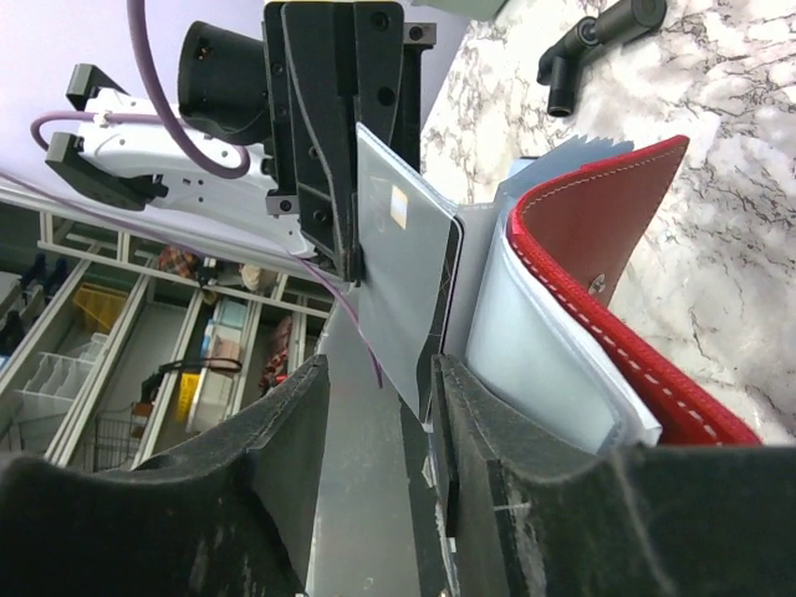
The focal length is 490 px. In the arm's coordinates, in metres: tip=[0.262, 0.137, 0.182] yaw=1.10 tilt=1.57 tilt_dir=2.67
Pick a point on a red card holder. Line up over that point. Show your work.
Red card holder: at (576, 226)
Spot straight below the gripper: (759, 454)
Offset right in the picture: about 0.048 m (measured parallel to the ground, though from here the point appears left of the landing spot)
Offset up in the picture: about 0.034 m
Picture right, in the arm's axes = (cos(yaw), sin(yaw)) = (cos(1.10), sin(1.10)) = (0.454, 0.891)
Picture up, in the arm's axes = (-sin(yaw), cos(yaw)) = (-0.891, 0.454)
Move = offset right * picture right + offset up * picture up = 0.048 * (0.454, 0.891) + 0.034 * (-0.891, 0.454) = (-0.009, 0.058) m
Target = tip + move = (0.262, 0.137) + (-0.009, 0.058) = (0.253, 0.195) m
Distance to move = sqrt((-0.009)^2 + 0.058^2) = 0.059 m
Lined up before the move (within 0.02 m)? 0.059 >= 0.02, so no
